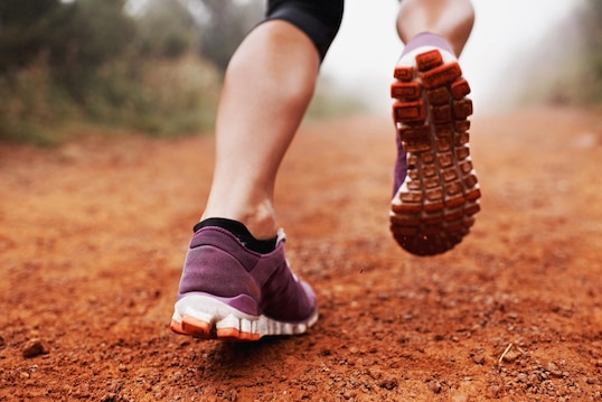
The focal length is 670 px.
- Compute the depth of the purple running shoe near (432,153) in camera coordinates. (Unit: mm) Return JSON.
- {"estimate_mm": 800}
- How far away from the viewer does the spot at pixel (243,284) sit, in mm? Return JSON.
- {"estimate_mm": 710}
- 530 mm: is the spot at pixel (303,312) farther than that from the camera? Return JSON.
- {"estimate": true}
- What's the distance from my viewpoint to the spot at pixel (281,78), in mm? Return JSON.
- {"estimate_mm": 787}
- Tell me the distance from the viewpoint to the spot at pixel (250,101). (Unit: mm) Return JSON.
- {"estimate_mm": 776}
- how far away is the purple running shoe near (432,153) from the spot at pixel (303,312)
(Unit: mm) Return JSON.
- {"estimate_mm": 251}
